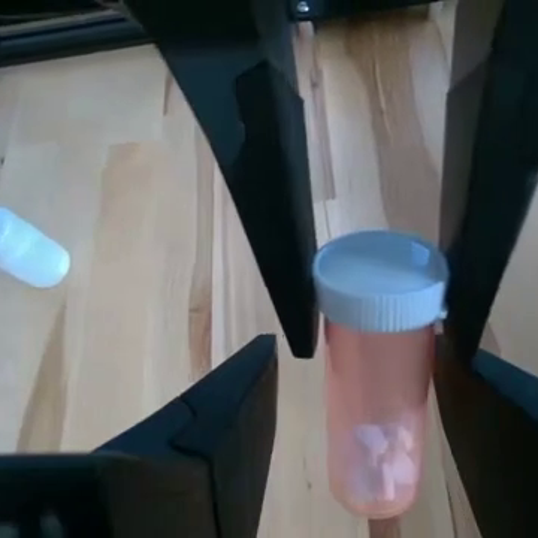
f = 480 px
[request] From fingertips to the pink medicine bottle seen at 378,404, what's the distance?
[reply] 18 mm
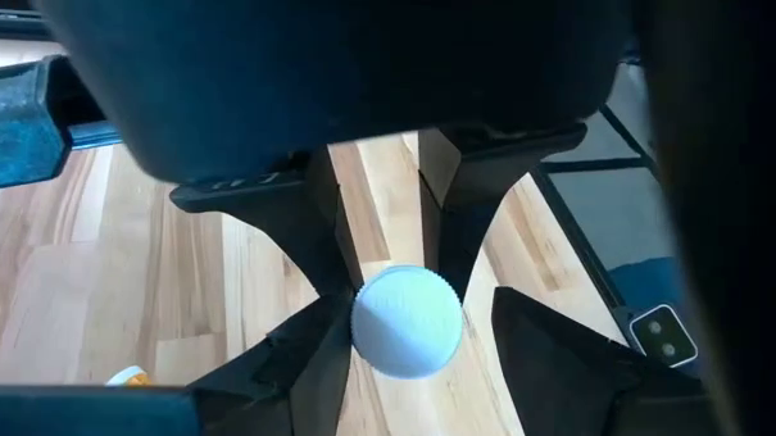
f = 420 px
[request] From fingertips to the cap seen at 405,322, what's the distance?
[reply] 16 mm
